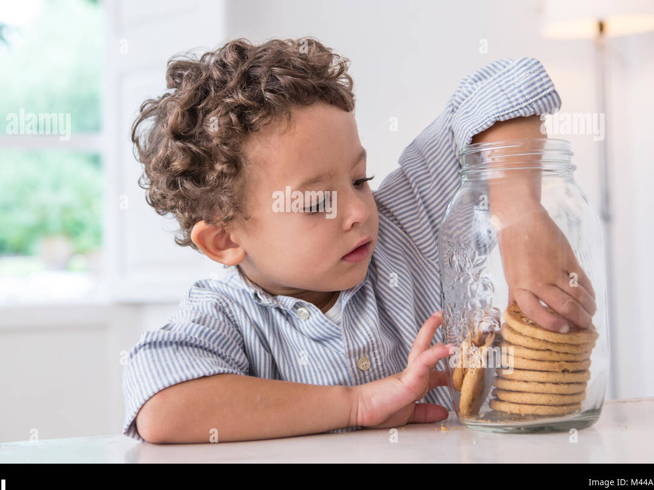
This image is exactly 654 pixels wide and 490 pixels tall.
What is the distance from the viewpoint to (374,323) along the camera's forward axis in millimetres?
769

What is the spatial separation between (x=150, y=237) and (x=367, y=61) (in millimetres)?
946

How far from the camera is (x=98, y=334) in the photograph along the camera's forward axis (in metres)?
2.54

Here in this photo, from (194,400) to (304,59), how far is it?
0.42 meters

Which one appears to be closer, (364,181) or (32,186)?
(364,181)

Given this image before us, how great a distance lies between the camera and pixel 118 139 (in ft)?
7.62

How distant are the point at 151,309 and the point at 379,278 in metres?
1.78

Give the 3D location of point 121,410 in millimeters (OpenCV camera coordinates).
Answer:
(-733, 589, 2563)

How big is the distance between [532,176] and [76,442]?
444mm

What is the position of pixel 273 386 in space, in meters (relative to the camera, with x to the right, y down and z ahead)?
(-0.05, 0.12, 0.63)

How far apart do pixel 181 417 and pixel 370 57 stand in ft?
6.74

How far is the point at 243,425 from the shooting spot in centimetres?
60

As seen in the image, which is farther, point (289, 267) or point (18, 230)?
point (18, 230)

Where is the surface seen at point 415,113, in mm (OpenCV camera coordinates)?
(310, -460, 2526)

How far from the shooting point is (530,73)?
0.76 m

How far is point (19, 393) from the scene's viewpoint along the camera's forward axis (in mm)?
2486

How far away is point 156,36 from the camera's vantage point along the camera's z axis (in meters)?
2.28

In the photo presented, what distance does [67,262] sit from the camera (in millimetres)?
2693

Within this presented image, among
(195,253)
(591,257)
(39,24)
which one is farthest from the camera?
(39,24)

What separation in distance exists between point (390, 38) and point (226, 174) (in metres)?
1.88

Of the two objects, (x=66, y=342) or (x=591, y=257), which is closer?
(x=591, y=257)

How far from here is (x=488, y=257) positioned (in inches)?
23.5

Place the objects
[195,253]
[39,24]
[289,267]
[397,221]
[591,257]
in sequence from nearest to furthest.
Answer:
[591,257] < [289,267] < [397,221] < [195,253] < [39,24]
